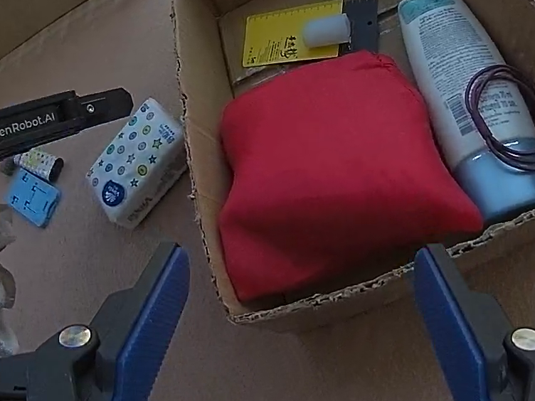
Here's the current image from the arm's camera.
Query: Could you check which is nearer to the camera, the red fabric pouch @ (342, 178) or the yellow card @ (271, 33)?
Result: the red fabric pouch
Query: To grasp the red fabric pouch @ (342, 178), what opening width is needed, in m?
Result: 0.09 meters
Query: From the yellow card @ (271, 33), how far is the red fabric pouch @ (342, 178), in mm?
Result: 162 millimeters
